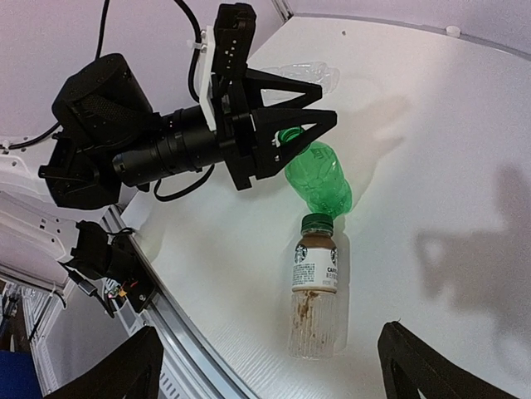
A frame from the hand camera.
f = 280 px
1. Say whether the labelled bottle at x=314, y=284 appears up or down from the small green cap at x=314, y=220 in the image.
Down.
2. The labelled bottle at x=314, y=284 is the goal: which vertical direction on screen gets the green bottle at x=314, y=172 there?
Down.
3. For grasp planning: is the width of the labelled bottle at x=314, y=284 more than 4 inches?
No.
